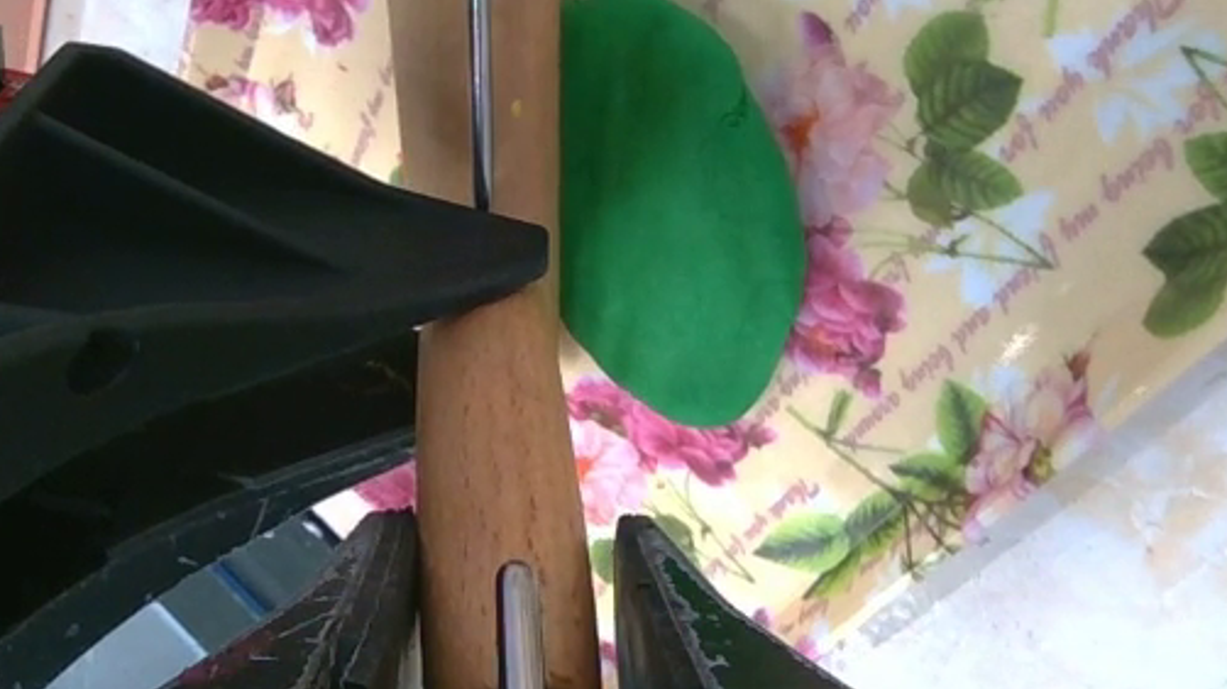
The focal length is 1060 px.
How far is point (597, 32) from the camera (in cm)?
20.5
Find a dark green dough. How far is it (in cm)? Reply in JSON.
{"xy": [683, 221], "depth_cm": 21.1}
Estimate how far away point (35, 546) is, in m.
0.141
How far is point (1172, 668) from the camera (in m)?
0.209
